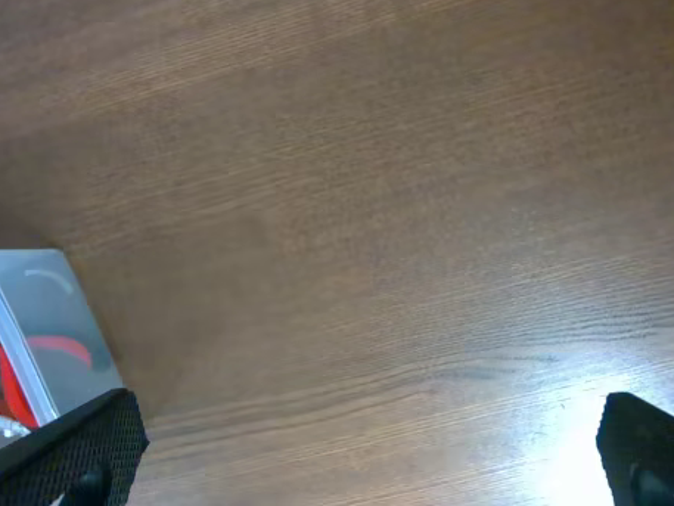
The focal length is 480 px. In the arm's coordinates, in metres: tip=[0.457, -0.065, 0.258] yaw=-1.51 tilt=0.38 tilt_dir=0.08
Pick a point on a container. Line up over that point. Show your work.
Container: pixel (53, 350)
Where the gripper would land: (370, 267)
Error right in the picture ≈ -0.204 m
Error up in the picture ≈ -0.049 m
Picture right, in the arm's axes = (cos(yaw), sin(yaw)) = (cos(-1.51), sin(-1.51)) = (0.061, -0.998)
Picture up, in the arm's axes = (-sin(yaw), cos(yaw)) = (0.998, 0.061)
Move = error right × picture right + error up × picture up = -0.204 × (0.061, -0.998) + (-0.049) × (0.998, 0.061) = (-0.061, 0.201) m
Target = tip + move = (0.457, -0.065) + (-0.061, 0.201) = (0.396, 0.136) m
Length of the move = √((-0.061)² + 0.201²) = 0.210 m
Lined up before the move (within 0.02 m)? 0.210 ≥ 0.02, so no
